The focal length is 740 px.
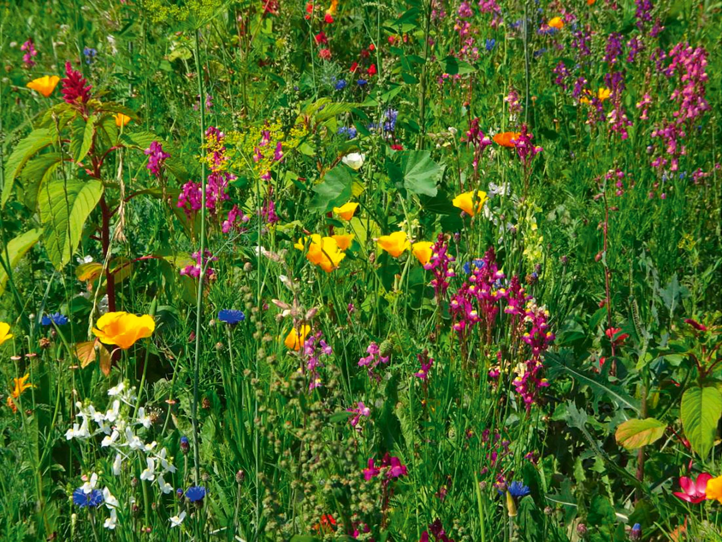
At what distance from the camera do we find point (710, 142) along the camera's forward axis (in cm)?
352

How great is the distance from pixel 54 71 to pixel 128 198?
8.86 ft

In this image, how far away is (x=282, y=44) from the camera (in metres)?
3.27

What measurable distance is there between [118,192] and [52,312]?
0.69 metres

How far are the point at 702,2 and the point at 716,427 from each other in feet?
14.8

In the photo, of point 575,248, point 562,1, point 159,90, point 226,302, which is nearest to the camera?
point 226,302

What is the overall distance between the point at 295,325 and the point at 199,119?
1819 mm

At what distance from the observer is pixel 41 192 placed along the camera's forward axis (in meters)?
2.20

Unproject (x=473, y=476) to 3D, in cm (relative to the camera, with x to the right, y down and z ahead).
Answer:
(24, 44, 160)

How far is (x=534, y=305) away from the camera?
1.85 m

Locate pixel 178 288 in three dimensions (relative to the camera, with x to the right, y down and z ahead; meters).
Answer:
(-0.57, 0.06, 2.33)

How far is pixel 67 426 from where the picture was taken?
1.90 m

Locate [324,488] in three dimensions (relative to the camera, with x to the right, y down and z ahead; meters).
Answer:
(-0.07, 0.40, 1.37)

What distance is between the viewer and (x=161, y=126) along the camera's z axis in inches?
137

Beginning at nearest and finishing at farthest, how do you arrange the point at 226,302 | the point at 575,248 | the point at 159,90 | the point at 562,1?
the point at 226,302, the point at 575,248, the point at 159,90, the point at 562,1

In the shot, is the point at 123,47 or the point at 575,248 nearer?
the point at 575,248

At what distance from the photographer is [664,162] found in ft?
10.7

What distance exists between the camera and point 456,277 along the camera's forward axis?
7.99 ft

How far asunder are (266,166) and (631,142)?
7.13 ft

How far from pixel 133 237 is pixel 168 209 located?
244 millimetres

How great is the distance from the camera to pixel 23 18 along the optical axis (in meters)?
5.63

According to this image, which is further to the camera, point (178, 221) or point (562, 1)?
point (562, 1)

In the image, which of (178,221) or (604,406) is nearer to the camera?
(604,406)
